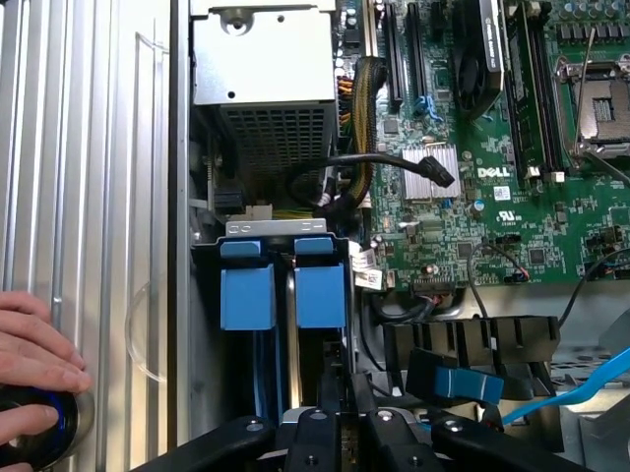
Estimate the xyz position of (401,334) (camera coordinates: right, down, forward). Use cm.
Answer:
(5.1, 5.6, 22.8)

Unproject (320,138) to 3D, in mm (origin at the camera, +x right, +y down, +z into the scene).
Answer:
(3, -56, 211)

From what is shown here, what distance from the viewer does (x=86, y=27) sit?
361 mm

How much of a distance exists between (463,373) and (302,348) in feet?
0.25

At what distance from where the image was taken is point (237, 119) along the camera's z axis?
0.610ft

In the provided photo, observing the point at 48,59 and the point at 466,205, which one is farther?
the point at 48,59

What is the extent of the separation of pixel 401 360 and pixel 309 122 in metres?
0.14

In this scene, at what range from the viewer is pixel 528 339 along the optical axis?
22.8cm

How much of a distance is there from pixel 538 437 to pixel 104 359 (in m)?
0.32

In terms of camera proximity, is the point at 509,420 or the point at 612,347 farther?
the point at 612,347

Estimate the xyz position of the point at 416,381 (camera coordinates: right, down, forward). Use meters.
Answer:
(0.031, 0.043, 0.117)

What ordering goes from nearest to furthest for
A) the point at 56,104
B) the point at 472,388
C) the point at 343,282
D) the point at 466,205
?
the point at 472,388 → the point at 343,282 → the point at 466,205 → the point at 56,104

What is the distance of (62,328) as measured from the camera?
0.32m

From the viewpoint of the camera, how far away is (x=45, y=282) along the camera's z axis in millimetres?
326

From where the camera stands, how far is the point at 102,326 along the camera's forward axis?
32.2cm

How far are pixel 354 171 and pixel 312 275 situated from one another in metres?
0.10

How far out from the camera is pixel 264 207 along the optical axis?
8.95 inches

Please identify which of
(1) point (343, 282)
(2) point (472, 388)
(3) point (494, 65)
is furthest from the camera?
(3) point (494, 65)

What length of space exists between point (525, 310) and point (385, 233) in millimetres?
135

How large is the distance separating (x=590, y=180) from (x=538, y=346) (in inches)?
6.98

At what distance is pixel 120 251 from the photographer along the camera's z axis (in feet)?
1.09

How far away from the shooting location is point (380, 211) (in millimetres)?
314

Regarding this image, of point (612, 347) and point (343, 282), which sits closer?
point (343, 282)
